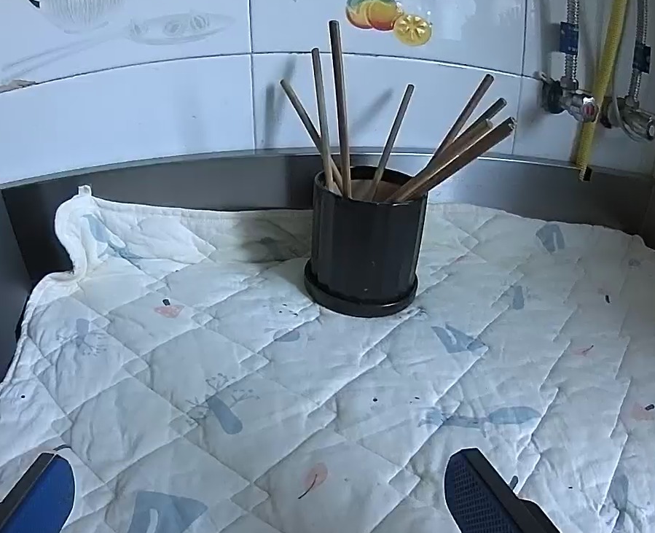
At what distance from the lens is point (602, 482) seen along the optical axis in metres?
0.254

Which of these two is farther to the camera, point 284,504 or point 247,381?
point 247,381

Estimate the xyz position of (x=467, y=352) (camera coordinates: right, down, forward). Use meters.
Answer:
(0.124, 0.072, 0.376)

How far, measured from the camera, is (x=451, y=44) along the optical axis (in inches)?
18.41

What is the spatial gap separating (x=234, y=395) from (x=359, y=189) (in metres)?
0.242

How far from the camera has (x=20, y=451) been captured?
0.786ft

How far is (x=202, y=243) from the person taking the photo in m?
0.474

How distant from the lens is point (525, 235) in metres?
0.538

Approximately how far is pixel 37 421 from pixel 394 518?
261 millimetres

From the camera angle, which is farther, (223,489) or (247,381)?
(247,381)

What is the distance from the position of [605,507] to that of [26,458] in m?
0.408

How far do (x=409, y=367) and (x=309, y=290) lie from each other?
12.9cm

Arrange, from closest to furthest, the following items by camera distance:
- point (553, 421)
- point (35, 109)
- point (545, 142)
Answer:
point (553, 421)
point (35, 109)
point (545, 142)

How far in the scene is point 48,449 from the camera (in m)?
0.247

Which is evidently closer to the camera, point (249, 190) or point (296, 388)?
point (296, 388)

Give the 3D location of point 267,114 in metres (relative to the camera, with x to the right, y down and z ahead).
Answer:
(-0.061, -0.166, 0.466)

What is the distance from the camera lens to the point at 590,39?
488 millimetres

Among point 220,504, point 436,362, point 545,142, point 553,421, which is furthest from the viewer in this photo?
point 545,142

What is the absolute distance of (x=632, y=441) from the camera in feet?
0.936

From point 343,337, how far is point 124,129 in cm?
31.5

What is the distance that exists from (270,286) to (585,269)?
40.4 cm

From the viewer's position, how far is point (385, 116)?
0.496 metres

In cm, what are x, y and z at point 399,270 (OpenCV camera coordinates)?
(6.6, 0.3, 40.6)
